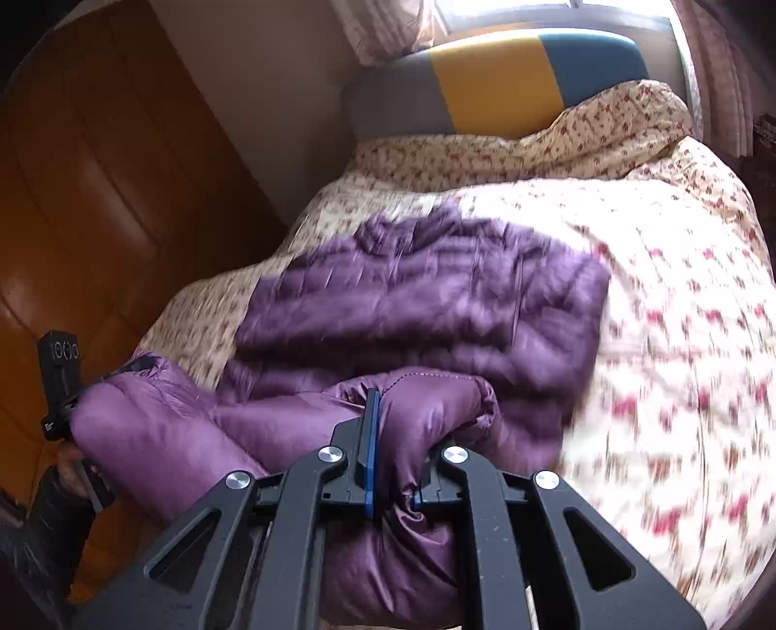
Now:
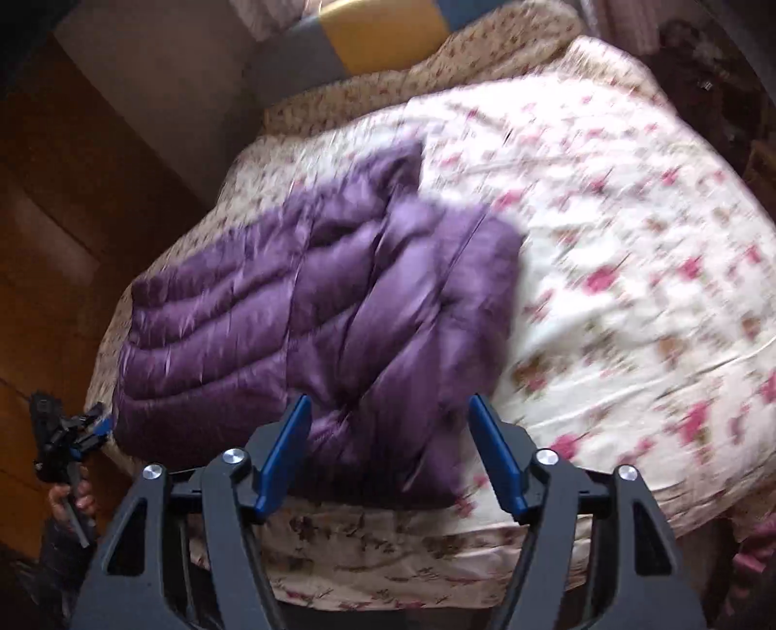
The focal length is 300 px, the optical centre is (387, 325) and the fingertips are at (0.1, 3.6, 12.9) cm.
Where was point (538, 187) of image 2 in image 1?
[653, 392]
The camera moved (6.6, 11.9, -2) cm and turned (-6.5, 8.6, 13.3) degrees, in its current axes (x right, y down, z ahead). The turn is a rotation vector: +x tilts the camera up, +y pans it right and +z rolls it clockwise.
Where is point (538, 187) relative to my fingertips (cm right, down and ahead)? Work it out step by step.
Same point in image 1: (653, 392)
Lens distortion: too large to triangulate
Estimated depth ≈ 24.5 cm
Right of the camera ≈ 14.9 cm
Down from the camera ≈ -13.6 cm
Offset = (right, down, depth) - fingertips = (14.9, -13.6, 24.5) - (0.1, 3.6, 12.9) = (14.8, -17.2, 11.6) cm
Is that point where the fingertips would close? no
